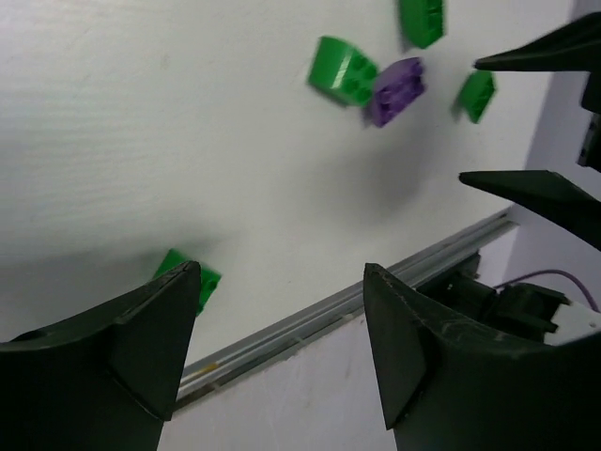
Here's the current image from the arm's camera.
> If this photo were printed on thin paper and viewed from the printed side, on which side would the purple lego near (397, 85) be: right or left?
right
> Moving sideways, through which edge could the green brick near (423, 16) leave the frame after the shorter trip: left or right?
right
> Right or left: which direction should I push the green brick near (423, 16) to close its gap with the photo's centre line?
left
